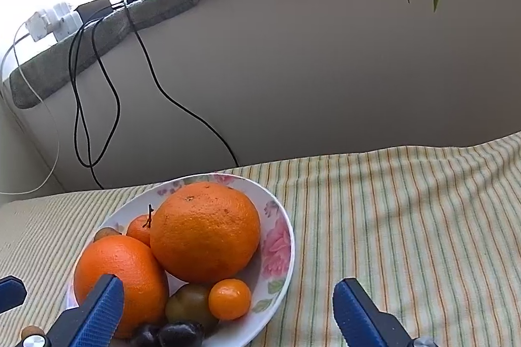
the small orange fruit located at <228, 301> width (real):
2.4cm
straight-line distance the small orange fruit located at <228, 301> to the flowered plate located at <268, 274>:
3.5cm
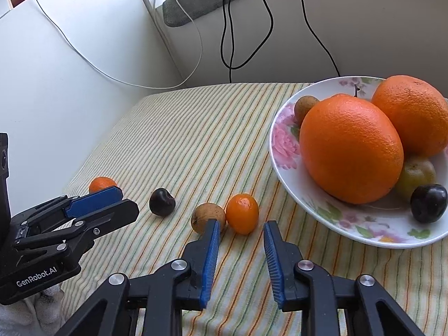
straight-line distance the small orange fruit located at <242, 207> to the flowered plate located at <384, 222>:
9.4cm
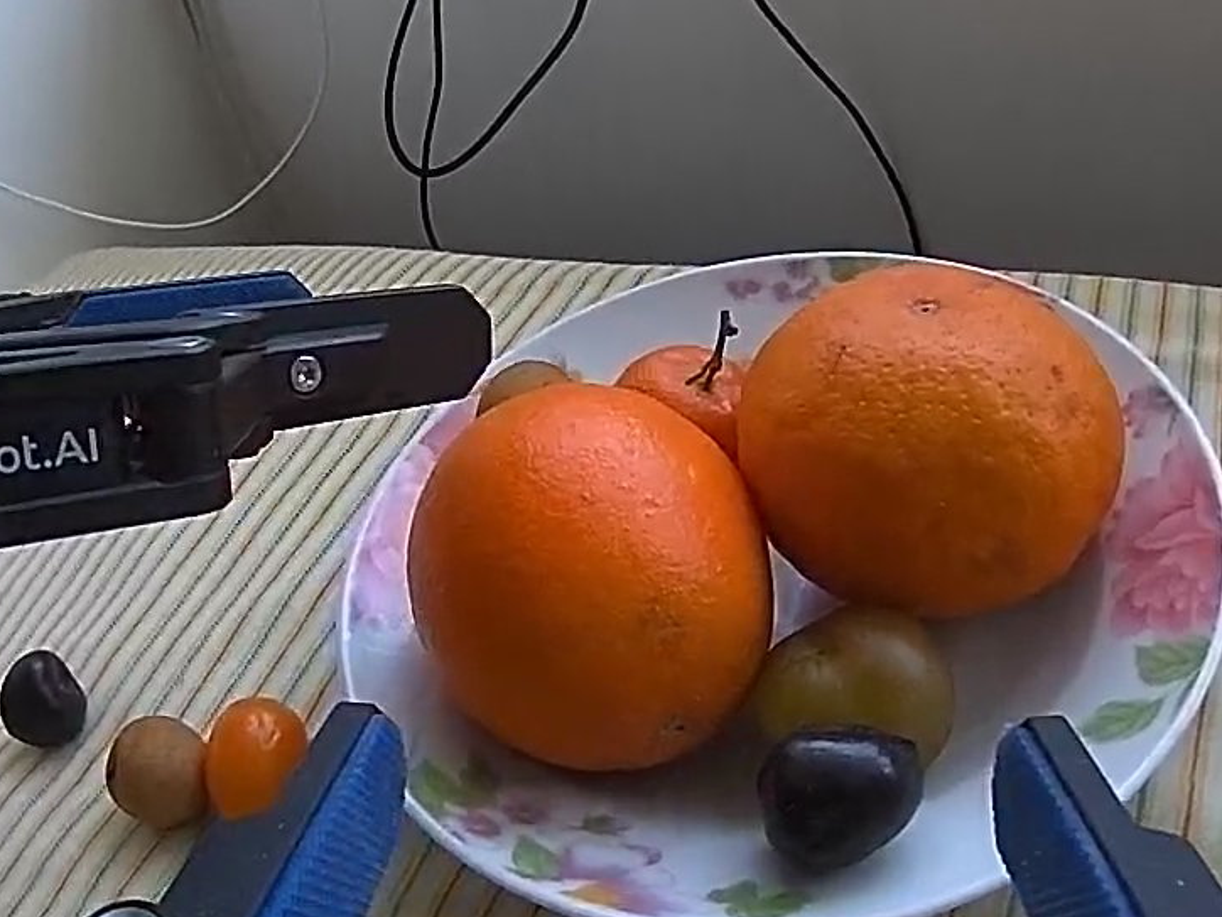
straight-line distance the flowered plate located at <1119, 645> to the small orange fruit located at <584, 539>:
9.6cm
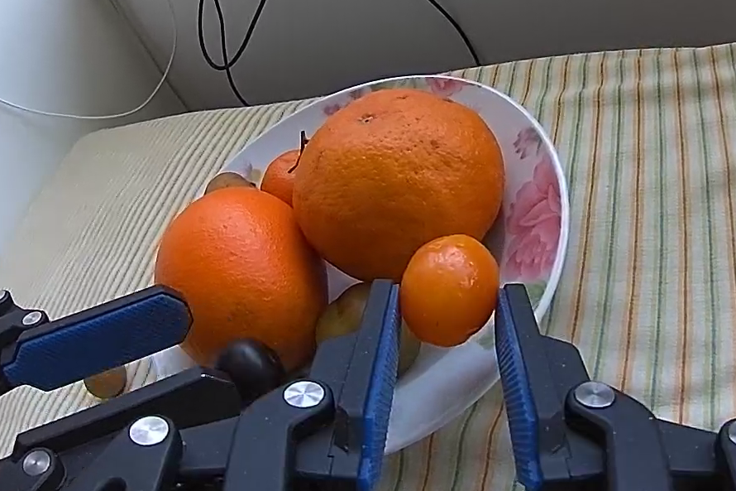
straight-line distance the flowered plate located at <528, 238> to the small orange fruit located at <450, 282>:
5.6cm
